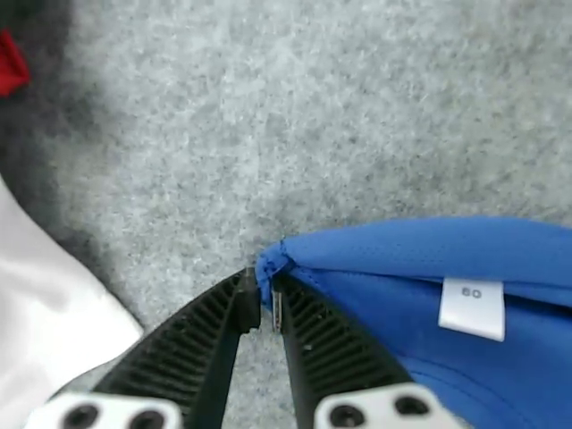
- Compute the depth of the point at (98, 39) in camera coordinates. Give it in centimetres. Tell me briefly.
- The point at (98, 39) sits about 11.4cm away.
- What's the camera's distance to the point at (409, 85) in centimetres? Tell me briefly.
- Looks like 11.4cm.
- how far is it the point at (342, 93) to the point at (249, 161)
Give it in centimetres. Tell me briefly.
- Approximately 3.2cm.
- How far away does the point at (249, 161) sit from the point where this was shot in centimetres? Tell me briefly.
- Looks like 11.9cm.
- What's the camera's distance to the point at (357, 130) in centimetres? Tell me briefly.
- Looks like 11.6cm.
